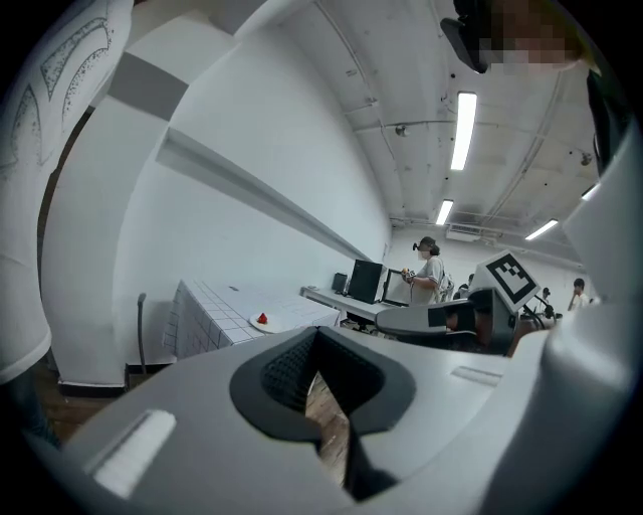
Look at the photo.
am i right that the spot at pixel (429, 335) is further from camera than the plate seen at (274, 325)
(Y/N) N
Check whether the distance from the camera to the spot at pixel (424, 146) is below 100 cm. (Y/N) N
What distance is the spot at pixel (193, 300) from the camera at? 48.8 cm from the camera.
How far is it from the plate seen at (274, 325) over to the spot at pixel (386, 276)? ~169.7 cm
